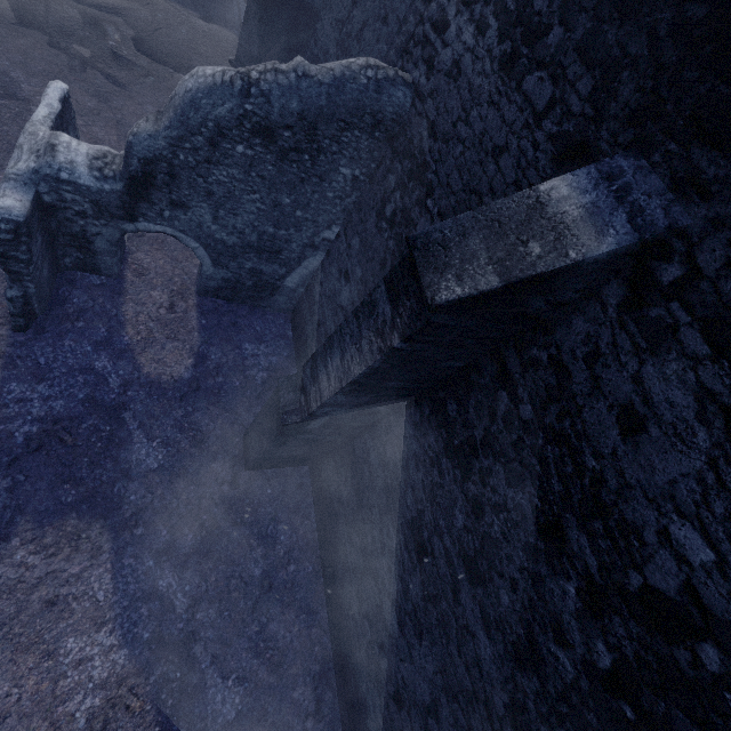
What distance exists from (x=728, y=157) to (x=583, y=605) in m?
2.88

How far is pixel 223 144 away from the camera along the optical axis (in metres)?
4.68

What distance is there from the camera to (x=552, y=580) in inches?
106

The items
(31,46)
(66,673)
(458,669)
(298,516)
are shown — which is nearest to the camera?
(458,669)

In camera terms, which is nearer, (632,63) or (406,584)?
(632,63)

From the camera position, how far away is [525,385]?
2.97 metres

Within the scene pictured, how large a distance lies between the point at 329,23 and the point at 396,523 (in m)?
11.0

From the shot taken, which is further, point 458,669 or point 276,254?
point 276,254

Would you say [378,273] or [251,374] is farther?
[251,374]

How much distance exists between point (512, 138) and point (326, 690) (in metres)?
7.12

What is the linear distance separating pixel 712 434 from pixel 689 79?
2092 mm

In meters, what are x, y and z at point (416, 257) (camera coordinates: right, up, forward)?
(0.37, 0.78, 2.62)

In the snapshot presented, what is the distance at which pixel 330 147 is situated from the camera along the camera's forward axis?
4887 mm

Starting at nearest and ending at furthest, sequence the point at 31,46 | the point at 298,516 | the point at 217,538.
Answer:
the point at 217,538, the point at 298,516, the point at 31,46

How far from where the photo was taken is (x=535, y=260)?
2336mm

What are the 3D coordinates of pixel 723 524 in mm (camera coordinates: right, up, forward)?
(1895, -843, 1935)

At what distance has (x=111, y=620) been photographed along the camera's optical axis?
4422 millimetres

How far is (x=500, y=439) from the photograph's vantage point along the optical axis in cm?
315

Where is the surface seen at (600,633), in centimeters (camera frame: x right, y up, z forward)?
(154, -176, 240)

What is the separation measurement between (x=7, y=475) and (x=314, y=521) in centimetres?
414

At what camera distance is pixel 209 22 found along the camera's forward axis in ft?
38.7

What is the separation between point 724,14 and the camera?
2061 mm

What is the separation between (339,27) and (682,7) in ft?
27.4
